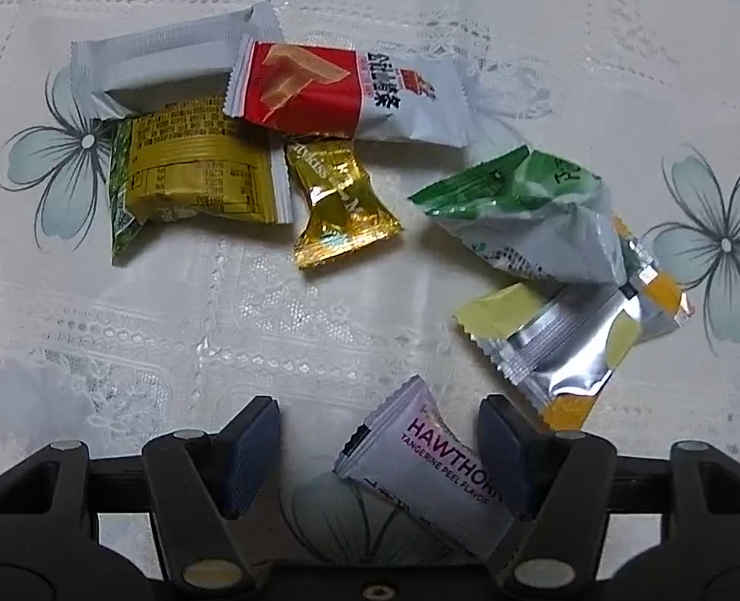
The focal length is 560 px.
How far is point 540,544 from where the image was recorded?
0.222ft

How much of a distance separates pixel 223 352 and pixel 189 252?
35 mm

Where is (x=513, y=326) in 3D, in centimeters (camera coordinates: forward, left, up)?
(16.3, -4.2, -0.8)

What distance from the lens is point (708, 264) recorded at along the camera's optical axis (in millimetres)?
186

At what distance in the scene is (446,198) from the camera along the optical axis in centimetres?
15.1

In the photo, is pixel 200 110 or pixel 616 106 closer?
pixel 200 110

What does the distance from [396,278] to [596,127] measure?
3.85 inches

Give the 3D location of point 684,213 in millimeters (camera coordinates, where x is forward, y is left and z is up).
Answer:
(189, -120, 33)

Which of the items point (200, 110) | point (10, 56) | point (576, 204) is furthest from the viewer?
point (10, 56)

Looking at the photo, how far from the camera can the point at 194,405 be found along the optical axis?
0.17 metres

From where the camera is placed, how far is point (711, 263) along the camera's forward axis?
18.6cm

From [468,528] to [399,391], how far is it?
0.156 feet

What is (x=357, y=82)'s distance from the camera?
0.543 ft

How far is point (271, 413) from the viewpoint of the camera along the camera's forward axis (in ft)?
0.50

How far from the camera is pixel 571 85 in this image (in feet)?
0.64

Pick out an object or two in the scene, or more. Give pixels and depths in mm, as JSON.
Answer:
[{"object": "floral tablecloth", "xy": [452, 13], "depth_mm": 197}, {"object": "gold candy wrapper", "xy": [342, 216], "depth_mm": 170}, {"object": "Hawthorn candy", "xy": [425, 469], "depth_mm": 153}]

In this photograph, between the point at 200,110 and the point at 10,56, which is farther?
the point at 10,56

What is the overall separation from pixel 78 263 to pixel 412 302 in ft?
0.38
